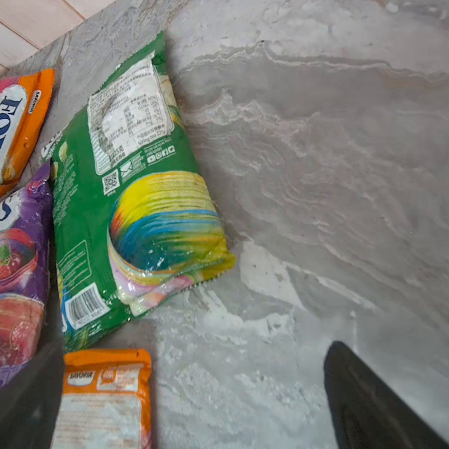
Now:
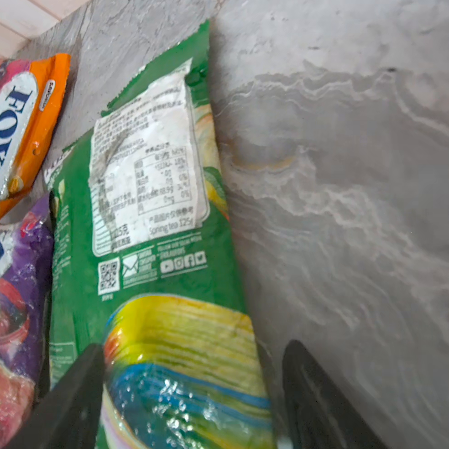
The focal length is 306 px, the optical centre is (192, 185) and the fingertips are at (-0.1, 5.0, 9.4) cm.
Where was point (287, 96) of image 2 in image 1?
[213, 64]
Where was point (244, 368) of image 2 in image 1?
[202, 198]
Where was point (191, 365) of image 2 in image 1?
[172, 205]
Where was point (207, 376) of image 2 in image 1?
[182, 207]
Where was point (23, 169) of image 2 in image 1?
[15, 160]
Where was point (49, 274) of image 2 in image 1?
[51, 221]
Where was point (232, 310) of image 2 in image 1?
[192, 172]
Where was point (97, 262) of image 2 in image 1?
[101, 178]
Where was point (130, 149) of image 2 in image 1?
[119, 103]
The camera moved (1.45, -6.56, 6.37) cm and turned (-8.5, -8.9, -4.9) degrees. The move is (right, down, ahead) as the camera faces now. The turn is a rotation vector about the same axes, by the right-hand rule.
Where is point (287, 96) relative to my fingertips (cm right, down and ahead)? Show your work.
Match in image 1: (213, 64)
Lens distortion: small, but non-square pixels can throw off triangulation
Depth: about 11.2 cm
Right of the camera: about 3.5 cm
Down from the camera: about -3.1 cm
Offset = (right, down, depth) - fingertips = (3.5, -3.1, 11.2) - (-0.1, 5.0, 9.4) = (3.6, -8.1, 1.8) cm
If I closed now, would that point be between the fingertips? no
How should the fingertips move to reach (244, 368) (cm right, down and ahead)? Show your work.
Match in image 1: (202, 198)
Lens distortion: small
With the camera's turn undone = (202, 198) rotated by (8.5, 8.9, 4.9) degrees = (251, 155)
Disparity in y = 155 - 368 = -213 px
Pixels from centre = 155 - 185 = -30 px
Depth = (focal length * move down - pixels from centre * move ahead) / disparity = (306 * (-6.56) - (-30) * 6.37) / (-213) = (-2007.36 - (-191.1)) / (-213) = -1816.26 / (-213) = 8.5 cm
Right of the camera: about 1.5 cm
Down from the camera: about 4.8 cm
Offset = (right, down, depth) - fingertips = (1.5, 4.8, 8.5) - (-0.1, 5.0, 9.4) = (1.6, -0.2, -0.9) cm
If I closed now, would that point be between the fingertips? yes
